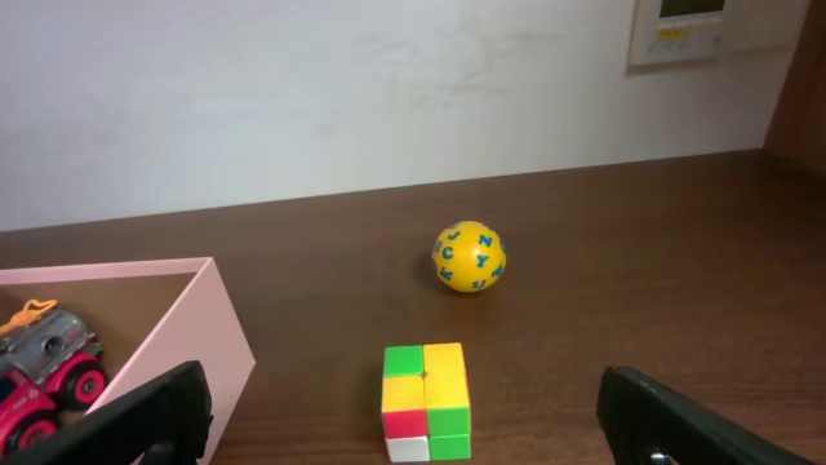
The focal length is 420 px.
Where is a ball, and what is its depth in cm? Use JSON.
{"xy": [469, 249], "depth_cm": 35.6}
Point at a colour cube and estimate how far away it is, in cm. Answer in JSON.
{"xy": [426, 398], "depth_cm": 23.3}
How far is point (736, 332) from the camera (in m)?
0.320
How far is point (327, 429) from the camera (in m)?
0.280
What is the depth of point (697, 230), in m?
0.451
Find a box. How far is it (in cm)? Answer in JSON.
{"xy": [133, 301], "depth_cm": 29.6}
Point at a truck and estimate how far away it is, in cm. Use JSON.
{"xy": [53, 373], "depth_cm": 27.2}
